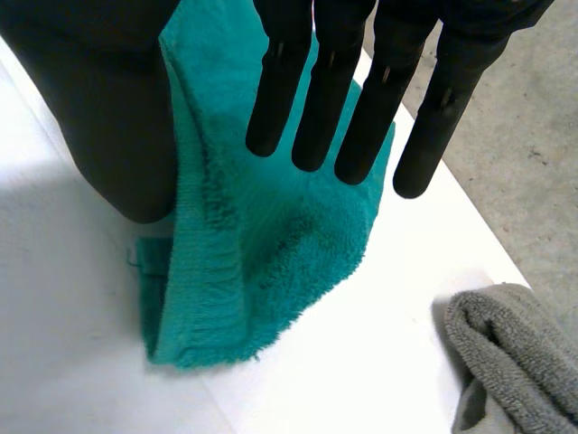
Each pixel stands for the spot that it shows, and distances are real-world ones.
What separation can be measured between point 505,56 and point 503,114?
0.079 metres

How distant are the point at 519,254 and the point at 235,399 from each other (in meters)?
0.579

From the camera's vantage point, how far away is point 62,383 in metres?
0.100

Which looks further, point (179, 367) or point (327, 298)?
point (327, 298)

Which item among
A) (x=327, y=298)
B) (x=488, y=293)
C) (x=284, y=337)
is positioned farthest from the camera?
(x=488, y=293)

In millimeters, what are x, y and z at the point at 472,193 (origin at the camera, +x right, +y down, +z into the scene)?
(301, -32, 570)

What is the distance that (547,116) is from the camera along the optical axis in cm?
48.8

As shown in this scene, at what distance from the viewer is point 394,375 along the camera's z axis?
0.204 metres

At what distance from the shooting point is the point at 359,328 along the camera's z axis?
0.204 metres

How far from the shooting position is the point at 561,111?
0.479 m

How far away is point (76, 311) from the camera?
11.1cm

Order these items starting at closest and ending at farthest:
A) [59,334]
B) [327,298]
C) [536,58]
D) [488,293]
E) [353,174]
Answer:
[59,334] → [353,174] → [327,298] → [488,293] → [536,58]

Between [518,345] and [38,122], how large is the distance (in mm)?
289

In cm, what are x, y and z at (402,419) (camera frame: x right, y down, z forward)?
(6.3, 11.2, 19.2)

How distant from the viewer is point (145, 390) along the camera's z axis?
0.373 feet

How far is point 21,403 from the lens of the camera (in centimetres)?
9.3

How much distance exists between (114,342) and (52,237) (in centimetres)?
4.0

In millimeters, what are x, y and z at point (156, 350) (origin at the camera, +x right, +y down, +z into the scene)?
(-43, 46, 118)

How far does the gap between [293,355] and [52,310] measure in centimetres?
9.8

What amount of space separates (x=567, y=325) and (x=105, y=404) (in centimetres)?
68.2

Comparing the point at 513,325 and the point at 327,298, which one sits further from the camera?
the point at 513,325

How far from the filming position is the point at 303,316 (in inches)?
6.99

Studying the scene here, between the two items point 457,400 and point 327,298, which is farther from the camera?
point 457,400
